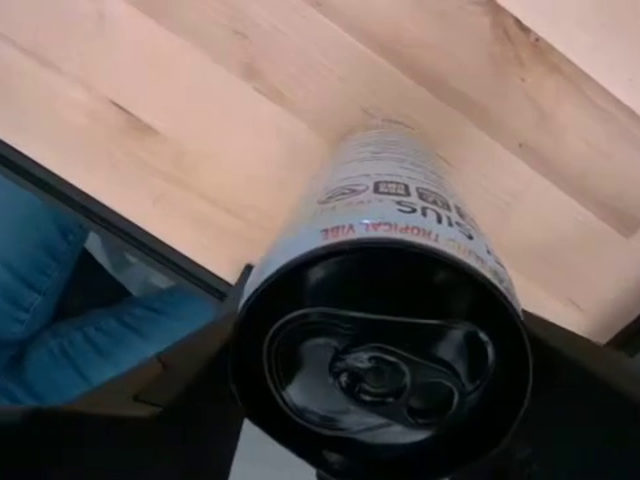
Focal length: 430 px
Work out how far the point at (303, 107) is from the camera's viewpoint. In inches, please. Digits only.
8.3
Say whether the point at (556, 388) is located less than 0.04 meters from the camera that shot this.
no
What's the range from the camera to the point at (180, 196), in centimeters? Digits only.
24.0
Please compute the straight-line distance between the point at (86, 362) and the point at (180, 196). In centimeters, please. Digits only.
21.5
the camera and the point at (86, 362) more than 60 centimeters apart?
no
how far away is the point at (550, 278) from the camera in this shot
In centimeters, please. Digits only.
22.1
